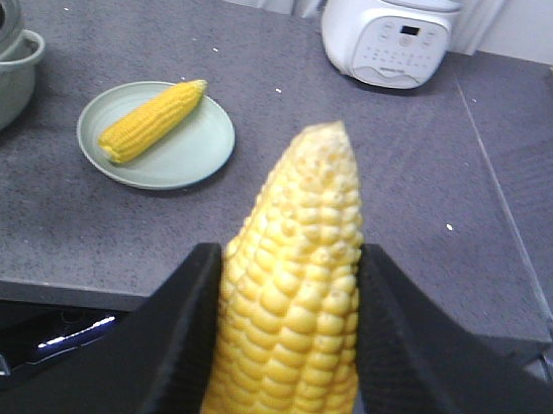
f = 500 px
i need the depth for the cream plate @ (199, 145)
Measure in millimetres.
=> 665
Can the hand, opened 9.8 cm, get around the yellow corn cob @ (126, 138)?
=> yep
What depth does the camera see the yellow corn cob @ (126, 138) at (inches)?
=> 23.6
